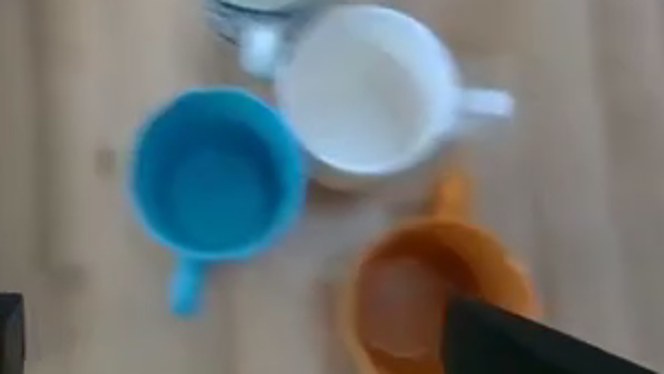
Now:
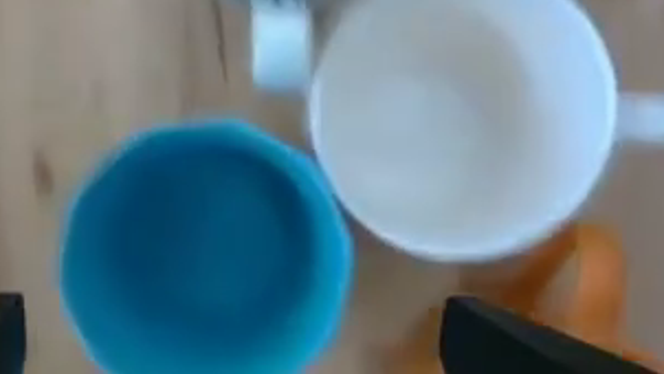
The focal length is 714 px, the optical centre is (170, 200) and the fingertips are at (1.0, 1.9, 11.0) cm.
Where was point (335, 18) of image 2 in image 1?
[297, 40]
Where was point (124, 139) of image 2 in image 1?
[165, 102]
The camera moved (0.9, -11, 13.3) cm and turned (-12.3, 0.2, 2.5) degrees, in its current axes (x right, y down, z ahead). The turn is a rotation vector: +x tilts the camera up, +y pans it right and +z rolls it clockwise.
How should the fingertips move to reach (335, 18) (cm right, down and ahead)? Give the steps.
In image 1: (297, 40)
Lens distortion: small
Without the rotation = (297, 40) rotated by (12.3, -0.2, -2.5) degrees = (293, -138)
Shift in y = -138 - 18 = -156 px
Pixels from centre = -138 - 200 = -338 px
Depth = (focal length · move down - pixels from centre · move ahead) / shift = (714 · (-11) - (-338) · 13.3) / (-156) = (-7854 - (-4495.4)) / (-156) = -3358.6 / (-156) = 21.5 cm
Right of the camera = (x - centre x) · depth / focal length = (335 - 170) · 21.5 / 714 = 5.0 cm
Down from the camera = (y - centre y) · depth / focal length = (18 - 200) · 21.5 / 714 = -5.5 cm
Offset = (right, down, depth) - fingertips = (5.0, -5.5, 21.5) - (1.0, 1.9, 11.0) = (4.0, -7.4, 10.5) cm
Between the fingers? no
